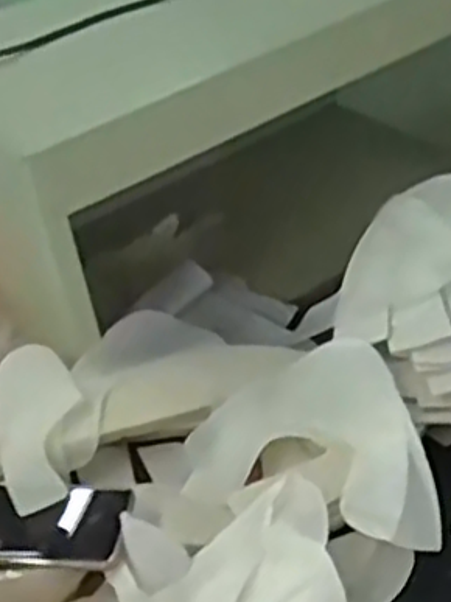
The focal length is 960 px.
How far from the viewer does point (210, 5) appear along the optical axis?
932 millimetres

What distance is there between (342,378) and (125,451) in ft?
0.655

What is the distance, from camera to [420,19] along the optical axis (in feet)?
2.930

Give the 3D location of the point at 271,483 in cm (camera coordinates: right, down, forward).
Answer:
(3.5, 13.9, 71.9)

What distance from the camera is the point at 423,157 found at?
1253 millimetres

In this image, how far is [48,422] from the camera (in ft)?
2.588

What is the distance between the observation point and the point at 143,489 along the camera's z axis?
2.558 feet

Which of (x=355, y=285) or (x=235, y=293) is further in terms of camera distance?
(x=235, y=293)

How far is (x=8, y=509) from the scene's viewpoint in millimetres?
727

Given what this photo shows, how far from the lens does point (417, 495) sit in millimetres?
719

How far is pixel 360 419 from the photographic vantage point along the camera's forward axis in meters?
0.754

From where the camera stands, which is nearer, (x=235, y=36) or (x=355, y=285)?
(x=355, y=285)

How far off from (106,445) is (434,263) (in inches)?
12.72

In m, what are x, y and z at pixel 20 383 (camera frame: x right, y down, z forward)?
(-0.171, 0.070, 0.804)

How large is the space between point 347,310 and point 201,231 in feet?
0.958

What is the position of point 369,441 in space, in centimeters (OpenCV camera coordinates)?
(11.3, 11.0, 74.2)

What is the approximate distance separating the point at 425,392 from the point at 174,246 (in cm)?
35.7

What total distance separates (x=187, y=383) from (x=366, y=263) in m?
0.189

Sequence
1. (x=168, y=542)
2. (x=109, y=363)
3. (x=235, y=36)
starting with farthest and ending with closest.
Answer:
(x=235, y=36) > (x=109, y=363) > (x=168, y=542)

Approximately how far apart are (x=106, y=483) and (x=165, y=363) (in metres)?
0.116

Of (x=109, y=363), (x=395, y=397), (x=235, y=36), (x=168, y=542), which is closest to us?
(x=168, y=542)

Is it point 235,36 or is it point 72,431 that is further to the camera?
point 235,36

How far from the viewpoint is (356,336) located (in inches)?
31.55
